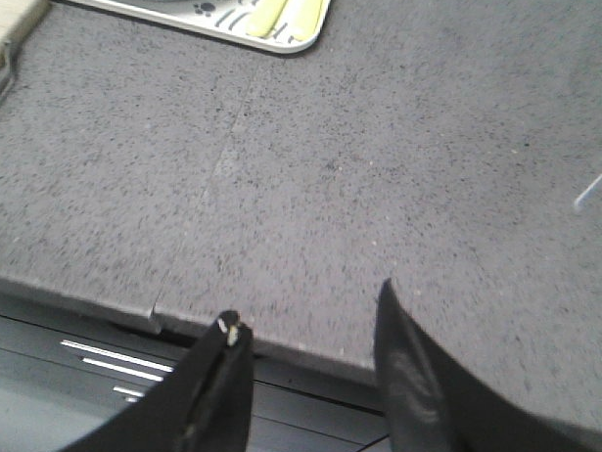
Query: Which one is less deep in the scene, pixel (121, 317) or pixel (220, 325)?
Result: pixel (220, 325)
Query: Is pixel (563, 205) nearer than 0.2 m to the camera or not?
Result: no
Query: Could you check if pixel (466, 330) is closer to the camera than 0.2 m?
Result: no
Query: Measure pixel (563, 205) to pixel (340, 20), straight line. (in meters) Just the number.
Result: 0.258
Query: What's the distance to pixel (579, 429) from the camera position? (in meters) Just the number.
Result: 0.297
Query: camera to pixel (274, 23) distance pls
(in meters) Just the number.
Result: 0.433
